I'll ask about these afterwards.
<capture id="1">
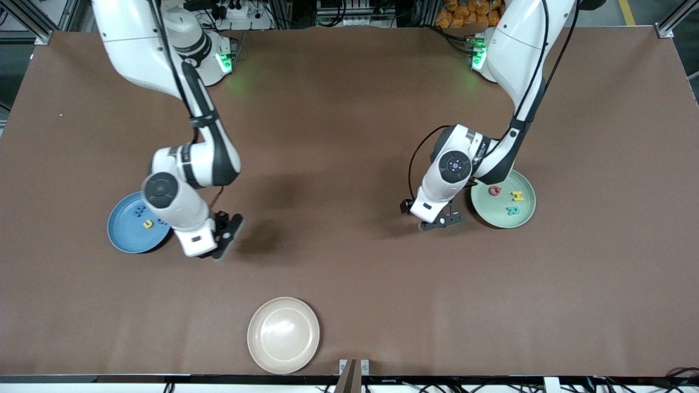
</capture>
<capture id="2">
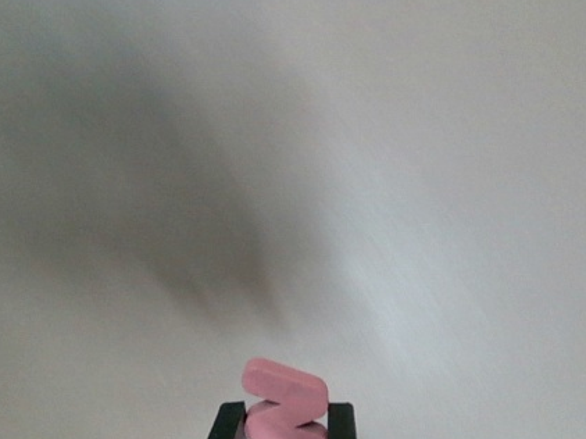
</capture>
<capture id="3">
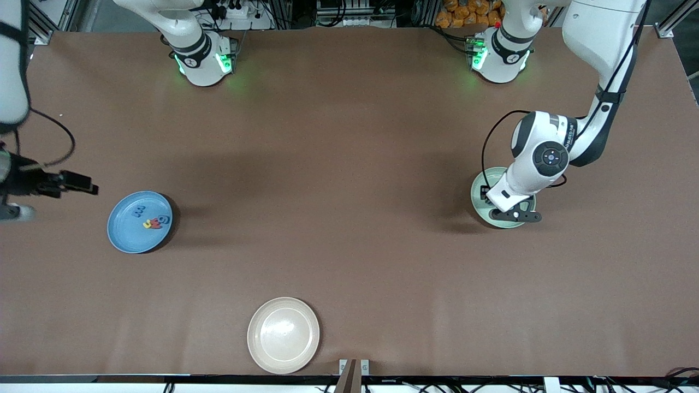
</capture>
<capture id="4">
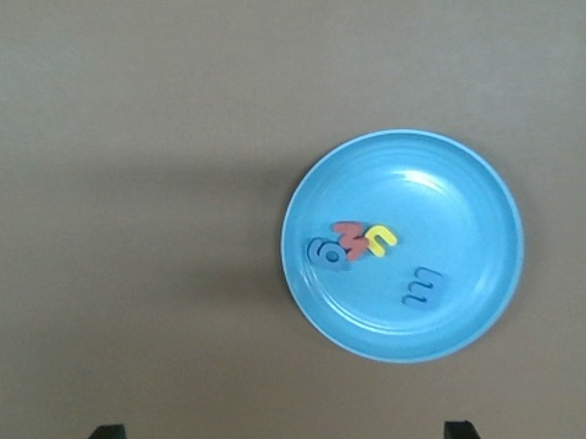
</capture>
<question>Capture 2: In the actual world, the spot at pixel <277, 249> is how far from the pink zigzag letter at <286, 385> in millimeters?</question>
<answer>roughly 91 millimetres</answer>
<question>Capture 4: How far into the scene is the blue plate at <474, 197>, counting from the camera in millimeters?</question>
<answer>That's 437 millimetres.</answer>
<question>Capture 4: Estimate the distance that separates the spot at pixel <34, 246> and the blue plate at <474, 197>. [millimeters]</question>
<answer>~405 millimetres</answer>
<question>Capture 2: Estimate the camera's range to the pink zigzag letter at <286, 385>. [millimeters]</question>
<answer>Estimated at 143 millimetres.</answer>
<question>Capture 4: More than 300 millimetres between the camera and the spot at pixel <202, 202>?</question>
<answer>Yes</answer>
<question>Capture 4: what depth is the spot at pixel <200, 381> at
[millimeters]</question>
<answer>Roughly 515 millimetres from the viewpoint.</answer>
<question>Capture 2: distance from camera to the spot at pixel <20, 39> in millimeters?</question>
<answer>Estimated at 218 millimetres.</answer>
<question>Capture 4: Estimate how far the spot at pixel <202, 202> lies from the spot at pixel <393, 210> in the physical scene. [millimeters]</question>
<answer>Around 169 millimetres.</answer>
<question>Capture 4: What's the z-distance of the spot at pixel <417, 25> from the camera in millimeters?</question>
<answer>428 millimetres, roughly.</answer>
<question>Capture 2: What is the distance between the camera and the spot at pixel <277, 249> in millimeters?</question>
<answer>228 millimetres.</answer>
